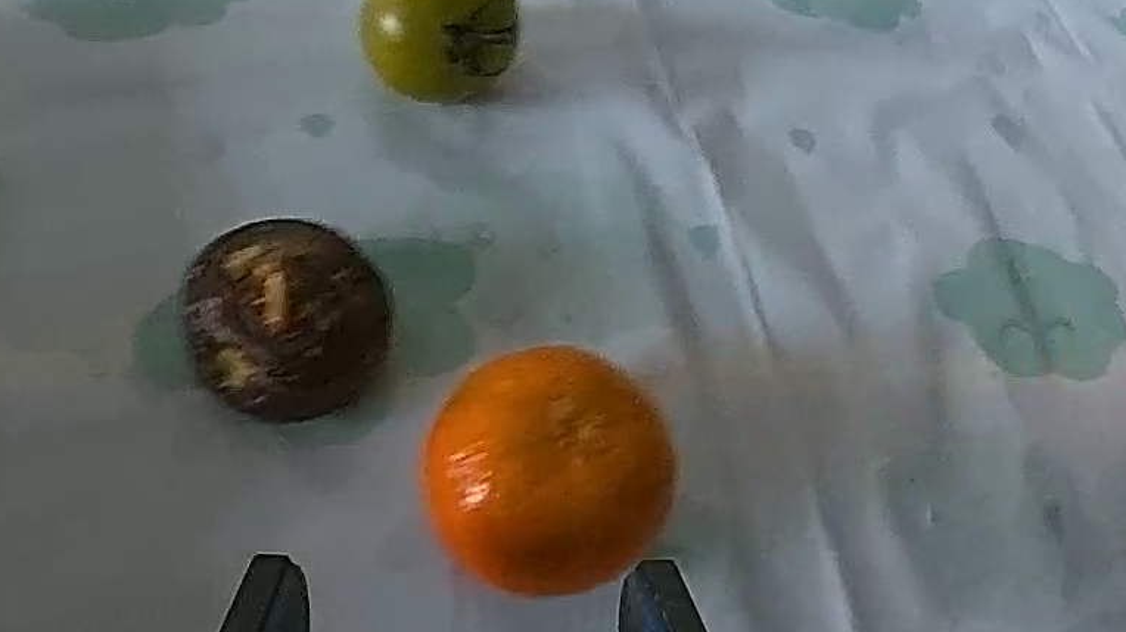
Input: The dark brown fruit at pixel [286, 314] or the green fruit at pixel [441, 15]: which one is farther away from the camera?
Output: green fruit
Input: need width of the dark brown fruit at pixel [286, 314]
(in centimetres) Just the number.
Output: 3.8
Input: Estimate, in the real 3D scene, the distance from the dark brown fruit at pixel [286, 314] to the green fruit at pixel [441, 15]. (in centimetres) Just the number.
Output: 7.8
